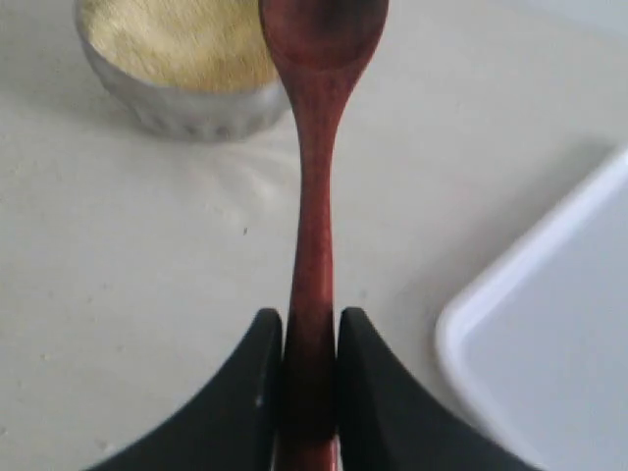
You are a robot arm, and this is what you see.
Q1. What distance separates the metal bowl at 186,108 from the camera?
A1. About 24.8cm.

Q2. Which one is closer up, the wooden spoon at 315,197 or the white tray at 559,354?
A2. The wooden spoon.

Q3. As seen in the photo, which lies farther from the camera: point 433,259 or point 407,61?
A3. Point 407,61.

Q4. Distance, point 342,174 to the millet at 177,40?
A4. About 13.3cm.

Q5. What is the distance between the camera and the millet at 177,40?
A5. About 30.0cm.

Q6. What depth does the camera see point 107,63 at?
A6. About 25.3cm.

